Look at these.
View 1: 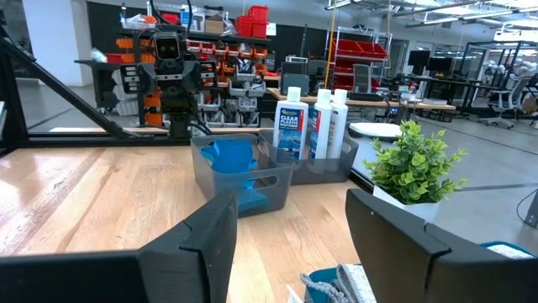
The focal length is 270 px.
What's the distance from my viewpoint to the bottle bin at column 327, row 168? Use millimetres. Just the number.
553
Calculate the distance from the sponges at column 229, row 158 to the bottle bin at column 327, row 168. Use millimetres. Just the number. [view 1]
204
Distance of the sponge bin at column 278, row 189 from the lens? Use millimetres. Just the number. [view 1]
440
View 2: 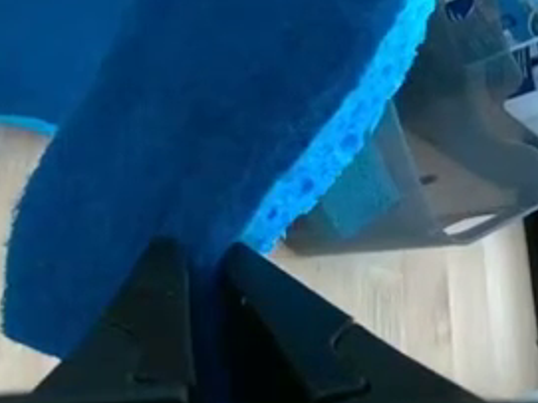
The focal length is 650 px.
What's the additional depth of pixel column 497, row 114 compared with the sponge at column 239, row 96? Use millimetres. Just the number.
287
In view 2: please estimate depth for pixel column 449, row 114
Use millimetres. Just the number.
383
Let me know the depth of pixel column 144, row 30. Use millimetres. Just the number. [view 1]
2343
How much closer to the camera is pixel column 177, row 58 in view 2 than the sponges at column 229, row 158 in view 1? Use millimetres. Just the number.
360
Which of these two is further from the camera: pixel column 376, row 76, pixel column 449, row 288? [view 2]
pixel column 449, row 288
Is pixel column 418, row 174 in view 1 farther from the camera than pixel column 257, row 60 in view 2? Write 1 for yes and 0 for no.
1
